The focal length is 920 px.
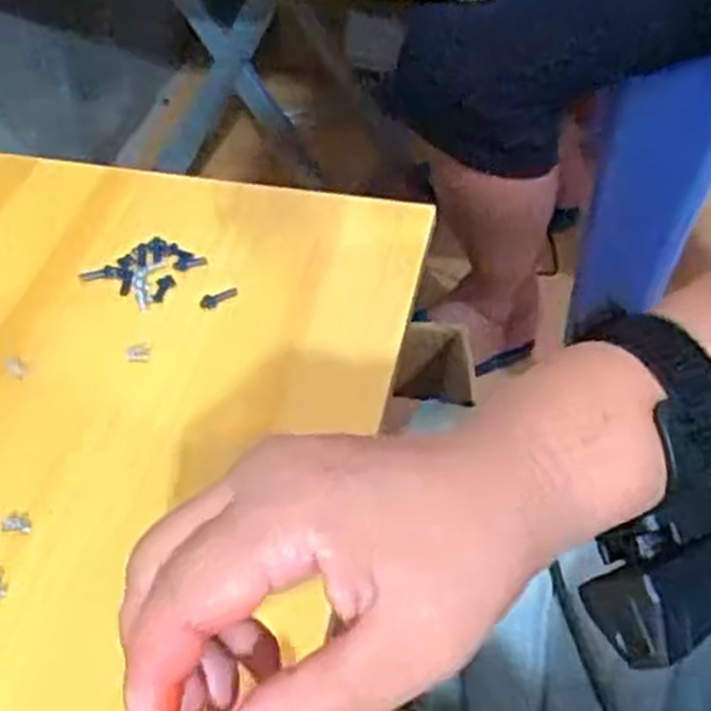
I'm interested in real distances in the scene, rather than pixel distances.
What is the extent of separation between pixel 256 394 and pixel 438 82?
50.4 cm

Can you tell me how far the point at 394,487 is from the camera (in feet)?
0.79

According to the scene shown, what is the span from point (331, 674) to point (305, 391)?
0.675 ft

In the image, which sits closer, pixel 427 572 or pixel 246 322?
pixel 427 572

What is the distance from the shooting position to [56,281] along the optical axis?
473 millimetres

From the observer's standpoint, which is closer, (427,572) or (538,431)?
(427,572)

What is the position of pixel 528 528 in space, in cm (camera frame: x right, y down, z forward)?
(4.6, 4.6, 25.5)

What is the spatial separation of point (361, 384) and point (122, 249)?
0.16m

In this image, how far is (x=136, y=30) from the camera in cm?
111.1

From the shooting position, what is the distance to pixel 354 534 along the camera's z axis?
0.766ft

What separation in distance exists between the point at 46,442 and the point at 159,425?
4.9 centimetres

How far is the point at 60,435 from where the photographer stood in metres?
0.41

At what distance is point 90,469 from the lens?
39.7 centimetres

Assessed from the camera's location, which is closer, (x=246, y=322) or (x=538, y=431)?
(x=538, y=431)

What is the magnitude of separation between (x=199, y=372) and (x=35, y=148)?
0.89 metres

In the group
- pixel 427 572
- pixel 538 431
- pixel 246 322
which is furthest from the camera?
pixel 246 322

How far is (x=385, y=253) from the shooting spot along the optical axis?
0.49 metres

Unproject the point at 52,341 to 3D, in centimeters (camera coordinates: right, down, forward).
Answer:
(-14.9, -0.7, 44.4)

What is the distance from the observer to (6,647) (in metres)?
0.35

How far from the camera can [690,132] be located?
29.83 inches

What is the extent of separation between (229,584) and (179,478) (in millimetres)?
177

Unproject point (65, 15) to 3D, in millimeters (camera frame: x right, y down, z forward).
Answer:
(-338, -396, 1038)

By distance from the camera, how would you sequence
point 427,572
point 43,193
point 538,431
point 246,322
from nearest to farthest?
point 427,572
point 538,431
point 246,322
point 43,193
